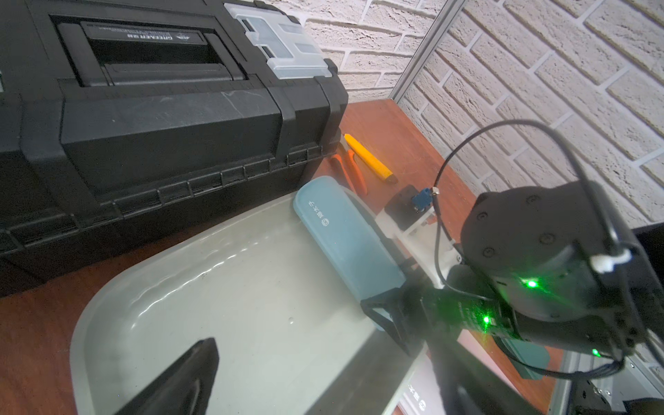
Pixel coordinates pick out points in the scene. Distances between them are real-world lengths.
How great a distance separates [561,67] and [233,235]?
2.324 feet

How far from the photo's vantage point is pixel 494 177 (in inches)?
25.39

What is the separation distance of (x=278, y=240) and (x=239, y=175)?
116 millimetres

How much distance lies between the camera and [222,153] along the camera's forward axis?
0.24 meters

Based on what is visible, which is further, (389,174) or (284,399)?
(389,174)

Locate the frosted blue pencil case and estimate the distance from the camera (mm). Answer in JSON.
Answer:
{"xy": [345, 244], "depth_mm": 307}

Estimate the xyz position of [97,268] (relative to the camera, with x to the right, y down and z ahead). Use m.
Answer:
(-0.255, 0.057, 0.257)

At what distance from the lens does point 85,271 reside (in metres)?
0.25

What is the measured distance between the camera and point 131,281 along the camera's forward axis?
0.22 metres

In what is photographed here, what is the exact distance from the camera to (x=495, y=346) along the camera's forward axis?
40.7 cm

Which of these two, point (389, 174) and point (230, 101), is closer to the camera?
point (230, 101)

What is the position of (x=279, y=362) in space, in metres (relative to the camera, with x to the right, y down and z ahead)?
(-0.056, 0.164, 0.274)

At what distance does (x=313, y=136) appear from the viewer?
304 millimetres

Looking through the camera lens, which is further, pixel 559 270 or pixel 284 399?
pixel 284 399

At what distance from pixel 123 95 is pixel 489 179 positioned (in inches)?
30.63

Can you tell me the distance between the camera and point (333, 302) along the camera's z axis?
13.10 inches

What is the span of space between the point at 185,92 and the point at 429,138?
71.7 cm

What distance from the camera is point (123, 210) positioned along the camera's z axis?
0.667 ft
